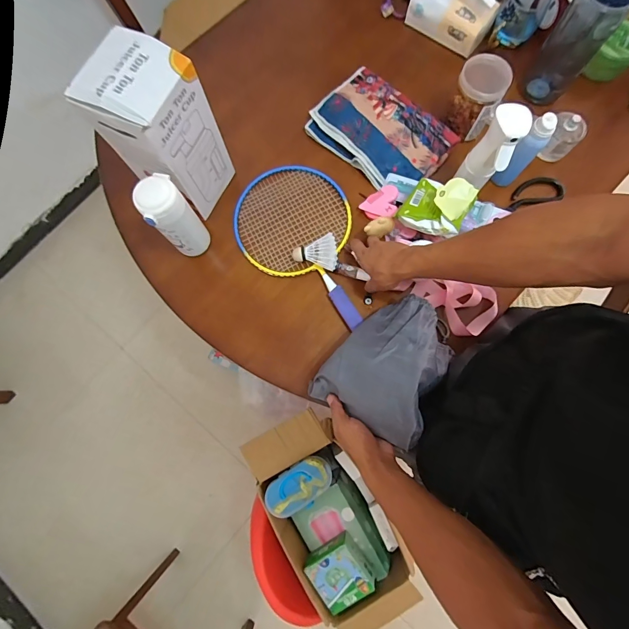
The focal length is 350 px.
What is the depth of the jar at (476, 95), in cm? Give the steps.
Endpoints: (499, 56), (452, 130)
True span ≈ 16.3 cm
Apparent span = √((499 - 452)² + (130 - 56)²) = 88 px
Depth = focal length × true span / apparent span = 350 × 16.3 / 88 = 64.8 cm
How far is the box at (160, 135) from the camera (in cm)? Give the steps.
Endpoints: (87, 60), (234, 174)
True span ≈ 29.7 cm
Apparent span = √((234 - 87)² + (174 - 60)²) = 186 px
Depth = focal length × true span / apparent span = 350 × 29.7 / 186 = 55.9 cm
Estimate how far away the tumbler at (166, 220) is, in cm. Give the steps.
Endpoints: (142, 179), (200, 255)
True span ≈ 16.1 cm
Apparent span = √((200 - 142)² + (255 - 179)²) = 96 px
Depth = focal length × true span / apparent span = 350 × 16.1 / 96 = 58.7 cm
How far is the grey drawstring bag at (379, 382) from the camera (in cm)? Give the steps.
Endpoints: (426, 300), (357, 419)
True span ≈ 21.4 cm
Apparent span = √((426 - 357)² + (419 - 300)²) = 138 px
Depth = focal length × true span / apparent span = 350 × 21.4 / 138 = 54.3 cm
